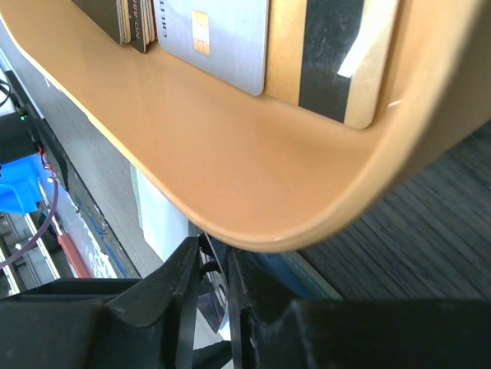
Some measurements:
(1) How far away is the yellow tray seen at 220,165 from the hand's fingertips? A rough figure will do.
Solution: 8 centimetres
